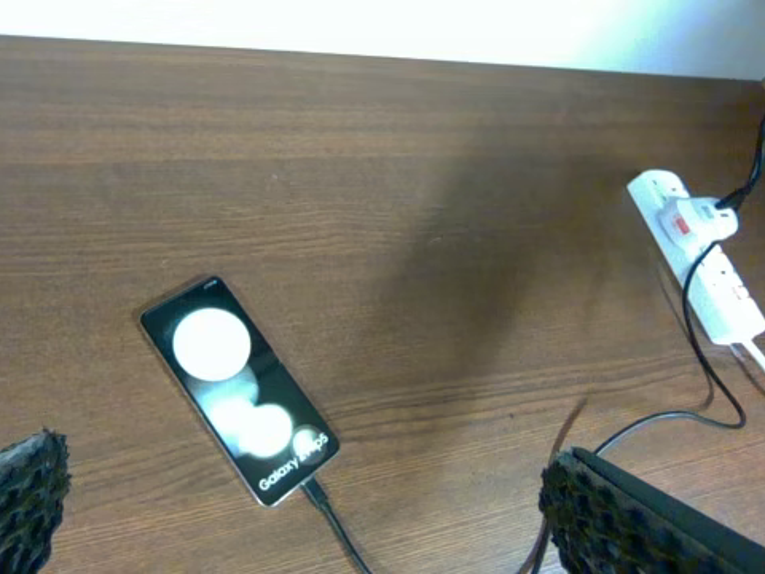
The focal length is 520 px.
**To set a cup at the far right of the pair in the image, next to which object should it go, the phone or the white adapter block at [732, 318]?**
the white adapter block

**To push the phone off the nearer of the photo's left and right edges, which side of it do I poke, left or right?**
right

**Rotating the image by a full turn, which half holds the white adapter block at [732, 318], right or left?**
right

